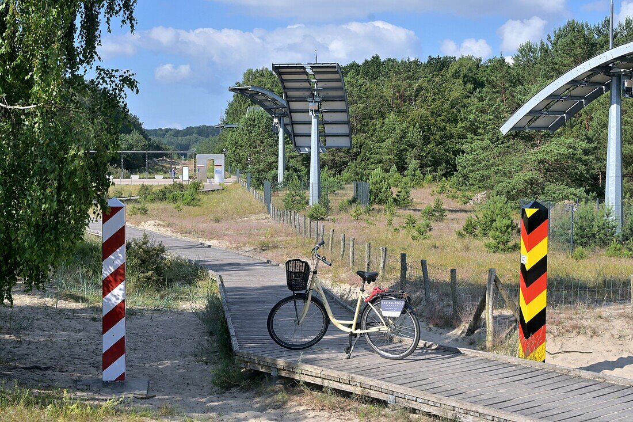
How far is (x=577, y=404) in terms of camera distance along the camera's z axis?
6023 mm

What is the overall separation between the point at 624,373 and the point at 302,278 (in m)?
4.64

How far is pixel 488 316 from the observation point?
9453 mm

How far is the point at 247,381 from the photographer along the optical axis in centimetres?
804

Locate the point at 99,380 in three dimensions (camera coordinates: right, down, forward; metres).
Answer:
(-2.55, 1.99, 7.55)

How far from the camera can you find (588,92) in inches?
853

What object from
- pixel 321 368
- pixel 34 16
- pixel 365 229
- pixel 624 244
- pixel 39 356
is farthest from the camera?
pixel 365 229

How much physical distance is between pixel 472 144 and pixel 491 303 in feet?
96.6

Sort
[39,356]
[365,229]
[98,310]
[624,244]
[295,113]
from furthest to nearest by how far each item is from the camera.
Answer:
[295,113] → [365,229] → [624,244] → [98,310] → [39,356]

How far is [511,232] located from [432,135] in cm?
4757

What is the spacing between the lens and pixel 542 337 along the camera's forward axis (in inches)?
301

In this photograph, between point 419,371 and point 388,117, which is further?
point 388,117

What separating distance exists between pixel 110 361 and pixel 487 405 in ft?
13.5

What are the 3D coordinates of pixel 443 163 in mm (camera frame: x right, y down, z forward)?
(13173, -4959, 66750)

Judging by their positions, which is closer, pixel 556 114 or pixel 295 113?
pixel 556 114

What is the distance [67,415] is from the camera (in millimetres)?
5875

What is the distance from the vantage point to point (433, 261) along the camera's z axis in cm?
1805

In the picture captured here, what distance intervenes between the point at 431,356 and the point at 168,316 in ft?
20.7

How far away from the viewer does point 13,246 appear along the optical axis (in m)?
5.95

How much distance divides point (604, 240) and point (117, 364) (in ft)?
59.8

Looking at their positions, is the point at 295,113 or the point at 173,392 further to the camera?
the point at 295,113

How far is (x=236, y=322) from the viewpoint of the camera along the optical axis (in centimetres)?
1008

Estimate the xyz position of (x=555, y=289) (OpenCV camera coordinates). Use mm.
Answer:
(5041, 1650, 13555)
